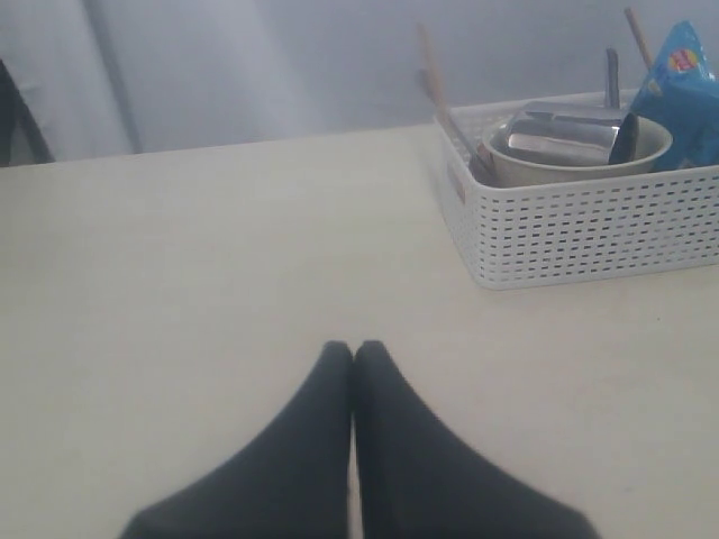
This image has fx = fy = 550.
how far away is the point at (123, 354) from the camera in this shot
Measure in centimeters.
It's roughly 38.5cm from the lens.

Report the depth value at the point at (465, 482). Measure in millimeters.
Depth: 65mm.

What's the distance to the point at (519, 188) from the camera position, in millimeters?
Looks like 368mm.

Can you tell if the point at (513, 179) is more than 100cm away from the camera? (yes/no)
no

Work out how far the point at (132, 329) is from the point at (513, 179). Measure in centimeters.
It's about 29.9cm.

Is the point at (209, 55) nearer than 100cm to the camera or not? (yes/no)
yes

